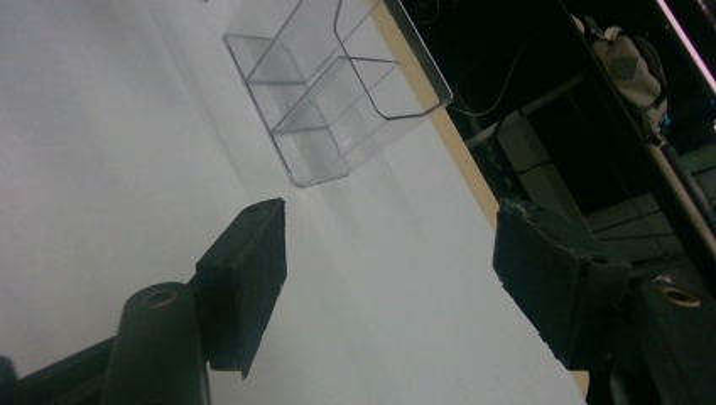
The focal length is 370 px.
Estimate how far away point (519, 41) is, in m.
1.494
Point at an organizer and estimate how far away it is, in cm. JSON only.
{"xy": [343, 90], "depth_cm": 19.8}
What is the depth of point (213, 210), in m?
0.202
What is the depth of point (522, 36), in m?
1.481
